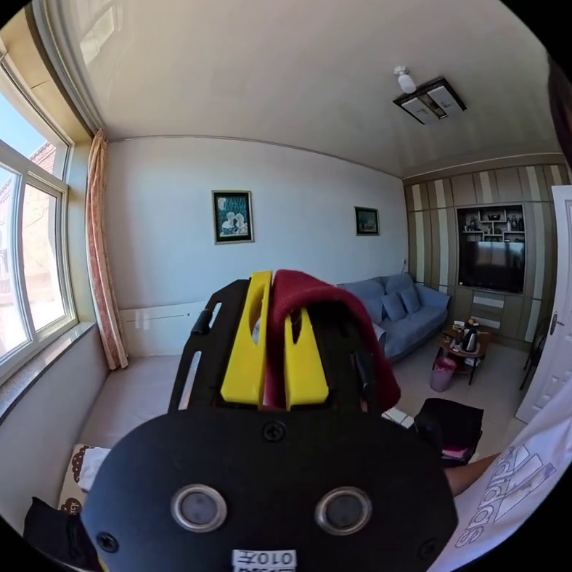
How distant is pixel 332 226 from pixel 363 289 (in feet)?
3.582

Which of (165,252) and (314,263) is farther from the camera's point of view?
(314,263)

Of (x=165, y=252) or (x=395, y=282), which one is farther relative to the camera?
(x=395, y=282)

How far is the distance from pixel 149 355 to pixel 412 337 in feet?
11.156

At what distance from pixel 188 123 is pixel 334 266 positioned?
2772 millimetres

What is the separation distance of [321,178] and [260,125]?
1235 mm

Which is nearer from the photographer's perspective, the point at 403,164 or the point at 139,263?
the point at 139,263

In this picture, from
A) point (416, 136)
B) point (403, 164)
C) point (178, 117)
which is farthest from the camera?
point (403, 164)

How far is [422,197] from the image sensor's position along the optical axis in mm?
3578

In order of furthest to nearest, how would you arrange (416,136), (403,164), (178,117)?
(403,164) > (416,136) > (178,117)

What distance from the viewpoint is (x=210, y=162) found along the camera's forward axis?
2086mm

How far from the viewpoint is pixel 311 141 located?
2.467 meters

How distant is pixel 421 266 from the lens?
12.653ft

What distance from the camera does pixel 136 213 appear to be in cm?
178.1

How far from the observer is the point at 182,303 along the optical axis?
7.053 feet

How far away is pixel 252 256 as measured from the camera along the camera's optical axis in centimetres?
247.6

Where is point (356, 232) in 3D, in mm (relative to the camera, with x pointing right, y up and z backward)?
(1203, 878, -3242)

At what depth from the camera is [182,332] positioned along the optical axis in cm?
210.9

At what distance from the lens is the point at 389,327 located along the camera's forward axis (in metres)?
2.720

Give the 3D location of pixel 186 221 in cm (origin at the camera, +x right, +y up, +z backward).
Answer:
(-112.8, 73.4, -206.9)

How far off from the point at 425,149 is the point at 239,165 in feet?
10.023

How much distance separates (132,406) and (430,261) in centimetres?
513.5

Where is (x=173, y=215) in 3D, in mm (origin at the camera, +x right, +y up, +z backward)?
(-1268, 794, -1992)
